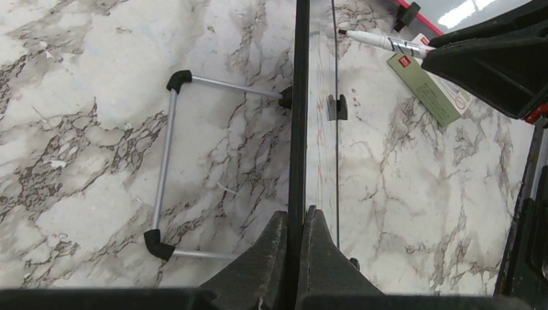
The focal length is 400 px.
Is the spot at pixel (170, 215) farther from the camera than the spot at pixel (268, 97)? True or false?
false

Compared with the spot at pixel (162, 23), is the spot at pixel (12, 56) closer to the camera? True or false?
true

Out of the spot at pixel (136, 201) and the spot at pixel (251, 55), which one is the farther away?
the spot at pixel (251, 55)

